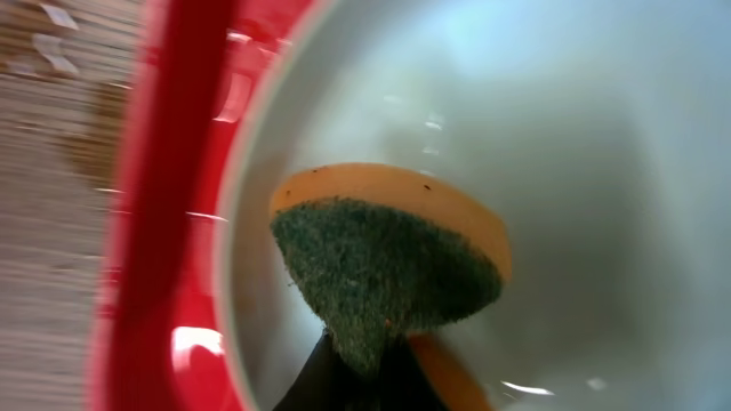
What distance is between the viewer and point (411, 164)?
3.98 inches

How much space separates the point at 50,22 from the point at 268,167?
0.217 ft

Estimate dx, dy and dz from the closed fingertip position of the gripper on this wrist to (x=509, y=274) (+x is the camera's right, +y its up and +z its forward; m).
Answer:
(0.043, 0.014, 0.013)

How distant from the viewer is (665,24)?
3.84 inches

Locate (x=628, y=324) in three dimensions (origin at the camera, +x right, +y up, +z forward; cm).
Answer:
(8.2, -3.7, 11.4)

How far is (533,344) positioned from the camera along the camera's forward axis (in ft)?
0.368

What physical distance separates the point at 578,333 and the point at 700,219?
4.9cm

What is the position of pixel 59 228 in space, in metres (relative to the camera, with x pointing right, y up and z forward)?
(-0.086, -0.006, 0.103)

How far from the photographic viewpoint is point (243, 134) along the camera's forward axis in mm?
98

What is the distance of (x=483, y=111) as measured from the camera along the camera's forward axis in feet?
0.330

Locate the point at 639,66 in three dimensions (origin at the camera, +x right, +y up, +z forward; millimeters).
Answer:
(74, 38, 100)

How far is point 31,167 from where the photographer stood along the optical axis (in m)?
0.100

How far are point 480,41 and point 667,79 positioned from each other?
0.175ft

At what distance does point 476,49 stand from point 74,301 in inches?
5.27

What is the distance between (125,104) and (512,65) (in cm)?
10.4

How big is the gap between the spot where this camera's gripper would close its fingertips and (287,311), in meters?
0.025

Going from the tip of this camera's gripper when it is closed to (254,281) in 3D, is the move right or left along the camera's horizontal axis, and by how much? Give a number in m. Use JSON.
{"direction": "left", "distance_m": 0.031}

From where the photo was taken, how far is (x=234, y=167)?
9.9 centimetres

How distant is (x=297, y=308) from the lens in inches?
4.24

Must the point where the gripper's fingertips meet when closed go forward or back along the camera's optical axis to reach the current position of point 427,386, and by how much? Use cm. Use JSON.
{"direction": "back", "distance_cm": 3.4}

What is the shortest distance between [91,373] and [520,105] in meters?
0.148

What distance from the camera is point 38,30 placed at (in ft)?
0.309
